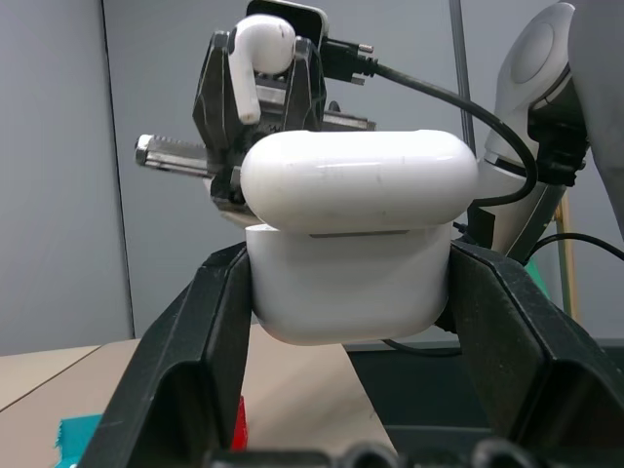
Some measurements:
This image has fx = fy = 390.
The distance between the lens and the surface at (305, 237) is 0.08 m.
Of the pair the surface at (469, 302) and the surface at (526, 398), the one farther out is the surface at (469, 302).
For the surface at (247, 77) versus the surface at (366, 137), closer to the camera is the surface at (366, 137).
As the crow flies, the surface at (356, 183) to the surface at (366, 137) is 0.01 m.
The distance from the camera to the surface at (212, 310) is 0.07 m.
In this image, the depth of the surface at (356, 183) is roughly 0.07 m.
In the real scene, the surface at (247, 77) and the surface at (212, 310) are separated by 0.08 m, point to point.
